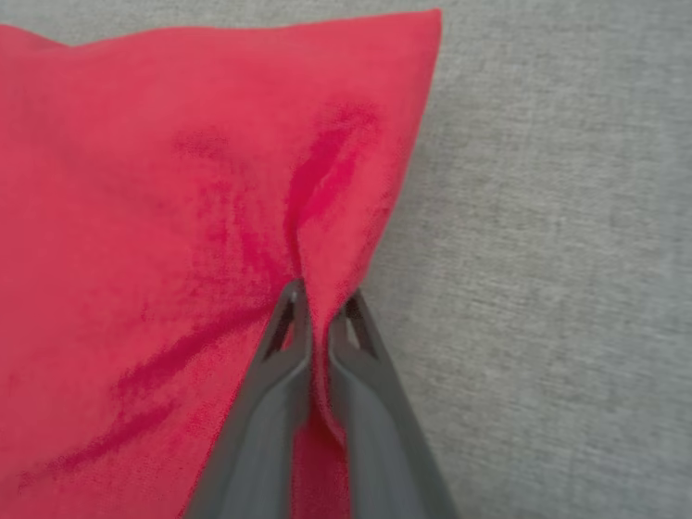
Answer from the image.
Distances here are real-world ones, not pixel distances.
(1) How far do you reckon the spot at <12, 252> is from the spot at <658, 325>?
Solution: about 7.2 inches
(2) In this picture, how far from the camera is the spot at <96, 271>?
Solution: about 5.0 inches
(3) Need the farther of the spot at <662, 406> and the spot at <12, 252> from the camera.
Solution: the spot at <12, 252>
